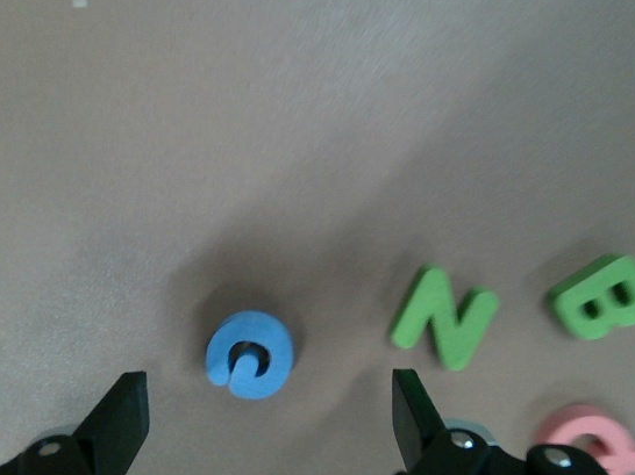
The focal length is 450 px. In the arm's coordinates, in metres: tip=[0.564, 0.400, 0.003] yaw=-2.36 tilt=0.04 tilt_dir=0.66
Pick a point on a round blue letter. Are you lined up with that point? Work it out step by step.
Round blue letter: pixel (250, 354)
Going straight down, the gripper lands at: (270, 377)
Offset right in the picture ≈ -0.007 m
Offset up in the picture ≈ 0.008 m
Picture right, in the arm's axes = (cos(yaw), sin(yaw)) = (cos(-2.36), sin(-2.36)) = (-0.710, -0.704)
Picture up, in the arm's axes = (-sin(yaw), cos(yaw)) = (0.704, -0.710)
Move = offset right * picture right + offset up * picture up = -0.007 * (-0.710, -0.704) + 0.008 * (0.704, -0.710) = (0.011, -0.001) m
Goal = tip + move = (0.564, 0.400) + (0.011, -0.001) = (0.575, 0.399) m
Length of the move = sqrt(0.011^2 + (-0.001)^2) = 0.011 m
Lined up (within 0.02 m)? 0.011 < 0.02, so yes
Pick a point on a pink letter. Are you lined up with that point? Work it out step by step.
Pink letter: pixel (587, 431)
Going straight down, the gripper lands at: (270, 377)
Offset right in the picture ≈ 0.120 m
Offset up in the picture ≈ -0.023 m
Picture right, in the arm's axes = (cos(yaw), sin(yaw)) = (cos(-2.36), sin(-2.36)) = (-0.710, -0.704)
Picture up, in the arm's axes = (-sin(yaw), cos(yaw)) = (0.704, -0.710)
Move = offset right * picture right + offset up * picture up = 0.120 * (-0.710, -0.704) + (-0.023) * (0.704, -0.710) = (-0.101, -0.068) m
Goal = tip + move = (0.564, 0.400) + (-0.101, -0.068) = (0.463, 0.332) m
Length of the move = sqrt((-0.101)^2 + (-0.068)^2) = 0.122 m
Lined up (within 0.02 m)? 0.122 >= 0.02, so no
